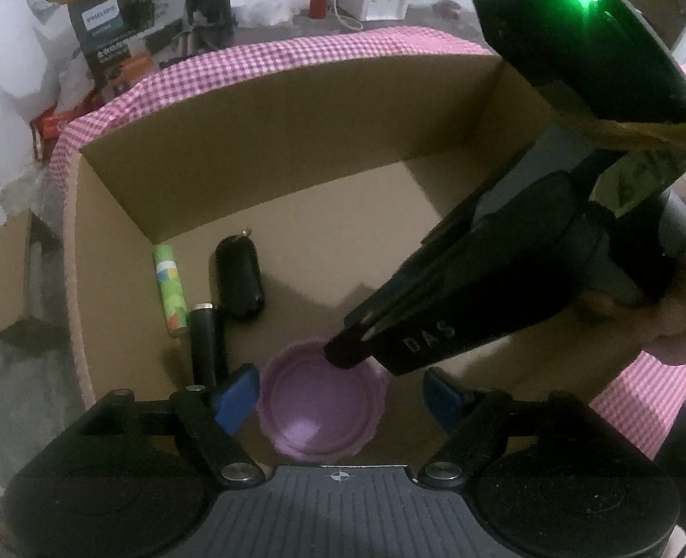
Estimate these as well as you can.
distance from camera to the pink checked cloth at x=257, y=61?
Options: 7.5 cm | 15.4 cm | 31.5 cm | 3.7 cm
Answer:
31.5 cm
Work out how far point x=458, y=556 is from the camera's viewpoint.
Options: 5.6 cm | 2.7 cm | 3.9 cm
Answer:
3.9 cm
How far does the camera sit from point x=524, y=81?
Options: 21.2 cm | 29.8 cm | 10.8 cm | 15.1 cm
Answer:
21.2 cm
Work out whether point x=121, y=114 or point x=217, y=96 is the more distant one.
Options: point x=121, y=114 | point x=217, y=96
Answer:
point x=121, y=114
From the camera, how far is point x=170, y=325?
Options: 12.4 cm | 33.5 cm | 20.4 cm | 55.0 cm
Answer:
20.4 cm
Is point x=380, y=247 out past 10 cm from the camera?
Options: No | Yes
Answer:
Yes
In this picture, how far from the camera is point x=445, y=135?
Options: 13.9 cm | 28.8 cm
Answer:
28.8 cm
